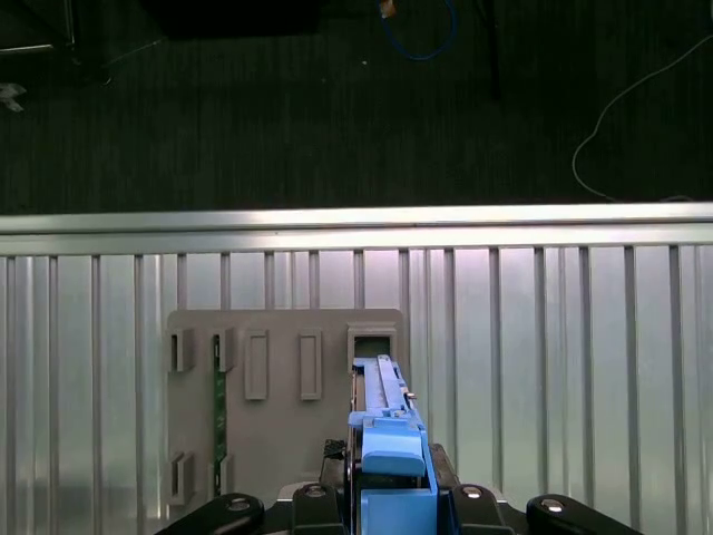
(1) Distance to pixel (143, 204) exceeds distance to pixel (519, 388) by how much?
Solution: approximately 853 millimeters
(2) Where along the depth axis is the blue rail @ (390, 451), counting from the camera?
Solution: approximately 117 millimeters
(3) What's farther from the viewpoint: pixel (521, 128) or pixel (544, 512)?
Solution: pixel (521, 128)
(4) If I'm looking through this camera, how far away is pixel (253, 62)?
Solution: approximately 1237 millimeters
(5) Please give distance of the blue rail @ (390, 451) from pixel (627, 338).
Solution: approximately 355 millimeters
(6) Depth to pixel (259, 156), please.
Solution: approximately 1234 millimeters
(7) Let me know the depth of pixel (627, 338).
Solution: approximately 386 millimeters
